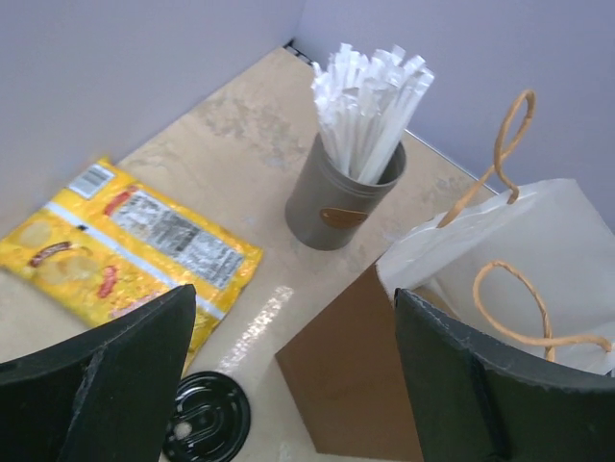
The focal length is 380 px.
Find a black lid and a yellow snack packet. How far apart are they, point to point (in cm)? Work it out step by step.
Black lid: at (208, 428), depth ≈ 36.8 cm
Yellow snack packet: at (111, 243), depth ≈ 40.4 cm
Offset across the image ≈ 21.6 cm
Depth offset = 40.4 - 36.8 = 3.6 cm
Total distance = sqrt(offset across the image^2 + depth offset^2) = sqrt(21.6^2 + 3.6^2) = 21.9 cm
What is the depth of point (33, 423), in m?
0.061
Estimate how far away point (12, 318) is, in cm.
37.2
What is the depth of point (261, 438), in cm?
38.6
